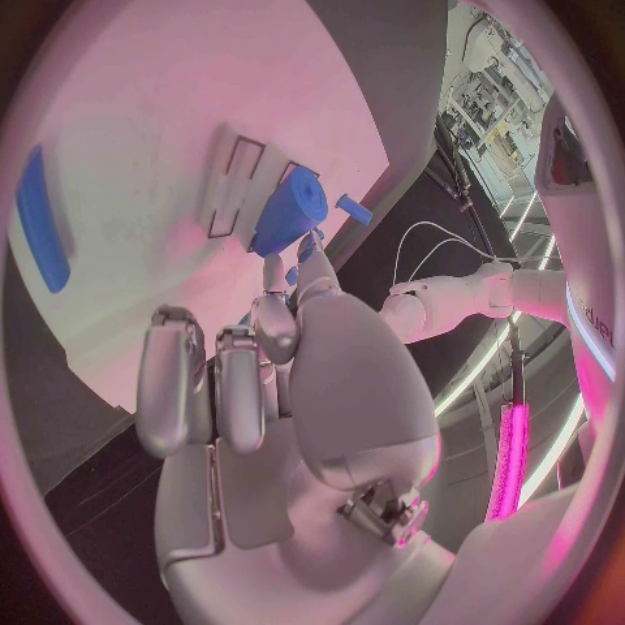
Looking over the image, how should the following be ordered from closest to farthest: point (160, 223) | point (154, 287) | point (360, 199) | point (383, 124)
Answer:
point (160, 223), point (154, 287), point (383, 124), point (360, 199)

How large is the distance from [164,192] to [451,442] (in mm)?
4063

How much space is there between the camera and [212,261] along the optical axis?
137 millimetres

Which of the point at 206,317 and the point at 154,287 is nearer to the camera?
the point at 154,287

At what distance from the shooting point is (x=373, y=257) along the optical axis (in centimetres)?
62.7

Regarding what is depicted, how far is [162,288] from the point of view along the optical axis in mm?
109

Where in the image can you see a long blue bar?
(42, 215)

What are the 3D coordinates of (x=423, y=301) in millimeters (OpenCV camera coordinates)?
(257, -19, 337)

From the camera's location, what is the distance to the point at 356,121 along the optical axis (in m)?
0.119

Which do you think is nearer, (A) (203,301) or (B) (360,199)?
(A) (203,301)

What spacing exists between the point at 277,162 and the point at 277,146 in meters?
0.011

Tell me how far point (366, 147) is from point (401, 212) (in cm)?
48.6

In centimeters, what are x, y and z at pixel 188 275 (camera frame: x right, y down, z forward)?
(-9.5, -2.4, 12.4)

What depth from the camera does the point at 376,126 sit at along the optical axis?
5.61 inches

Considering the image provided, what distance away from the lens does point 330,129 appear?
11.0cm

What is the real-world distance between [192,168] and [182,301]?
0.336ft

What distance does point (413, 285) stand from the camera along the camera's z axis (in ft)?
1.157

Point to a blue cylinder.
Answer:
[291, 215]

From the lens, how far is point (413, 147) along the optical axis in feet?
0.835
